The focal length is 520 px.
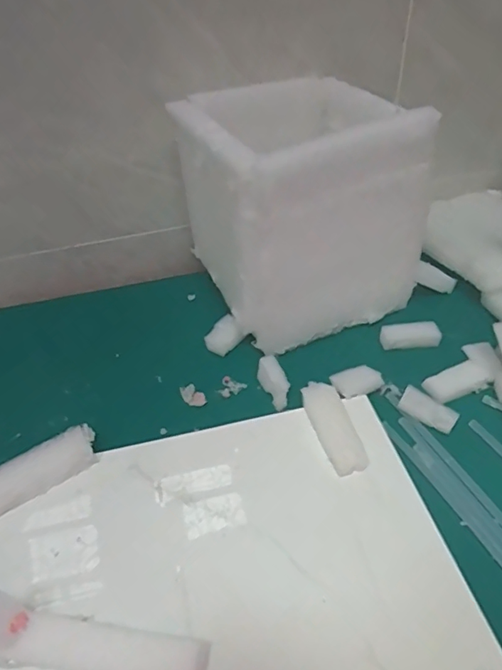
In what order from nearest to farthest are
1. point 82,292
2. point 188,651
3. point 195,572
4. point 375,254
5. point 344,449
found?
point 188,651 → point 195,572 → point 344,449 → point 375,254 → point 82,292

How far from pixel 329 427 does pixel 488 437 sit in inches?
6.00

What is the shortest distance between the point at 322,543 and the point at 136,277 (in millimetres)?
467

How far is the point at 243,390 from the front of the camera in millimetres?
558

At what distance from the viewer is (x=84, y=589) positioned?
0.40 m

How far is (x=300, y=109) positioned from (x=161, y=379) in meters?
0.36

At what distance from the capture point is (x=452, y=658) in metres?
0.36

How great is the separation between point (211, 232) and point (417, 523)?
0.36 meters

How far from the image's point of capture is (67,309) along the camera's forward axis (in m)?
0.68

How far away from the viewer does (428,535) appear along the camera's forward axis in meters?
0.42

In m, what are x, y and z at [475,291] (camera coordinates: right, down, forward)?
(0.282, -0.055, 0.652)

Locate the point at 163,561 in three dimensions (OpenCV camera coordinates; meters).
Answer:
(-0.070, 0.182, 0.417)

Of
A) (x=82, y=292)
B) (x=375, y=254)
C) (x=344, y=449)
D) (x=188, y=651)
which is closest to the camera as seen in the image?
(x=188, y=651)

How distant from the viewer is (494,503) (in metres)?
0.45

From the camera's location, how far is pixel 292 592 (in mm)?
398

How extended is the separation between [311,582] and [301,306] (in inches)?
10.92

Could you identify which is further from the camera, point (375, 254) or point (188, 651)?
point (375, 254)

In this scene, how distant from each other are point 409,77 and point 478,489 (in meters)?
0.51

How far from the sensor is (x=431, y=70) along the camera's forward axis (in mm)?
674

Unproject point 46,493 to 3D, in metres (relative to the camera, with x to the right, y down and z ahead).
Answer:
(-0.184, 0.143, 0.468)

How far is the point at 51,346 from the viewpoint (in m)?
0.62

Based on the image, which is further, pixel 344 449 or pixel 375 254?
pixel 375 254

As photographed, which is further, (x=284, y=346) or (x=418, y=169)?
(x=284, y=346)
